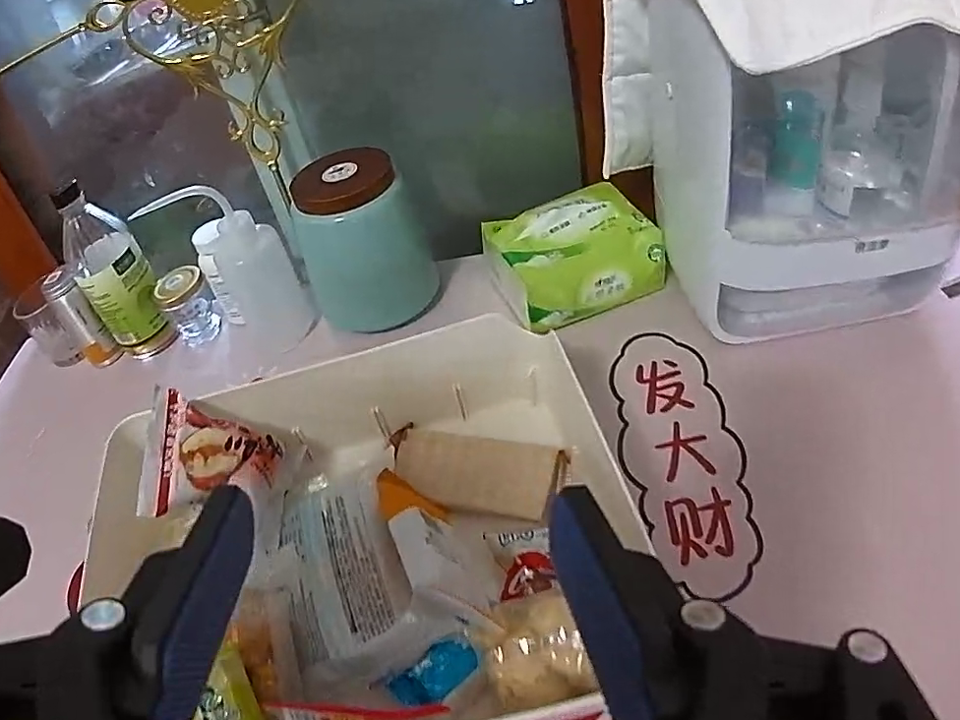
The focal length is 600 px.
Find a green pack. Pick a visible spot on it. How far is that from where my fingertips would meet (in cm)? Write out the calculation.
Where the fingertips would meet: at (405, 504), depth ≈ 12.9 cm
Green pack: at (581, 254), depth ≈ 44.2 cm
Forward = object depth − fingertip depth = 44.2 − 12.9 = 31.3 cm
Right of the fingertips ≈ 13.7 cm
Down from the fingertips ≈ -10.1 cm
Distance = √(forward² + right² + down²) = √(31.3² + 13.7² + (-10.1)²) = 35.6 cm
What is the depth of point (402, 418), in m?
0.425
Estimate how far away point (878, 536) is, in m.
0.275
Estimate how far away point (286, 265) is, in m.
0.512
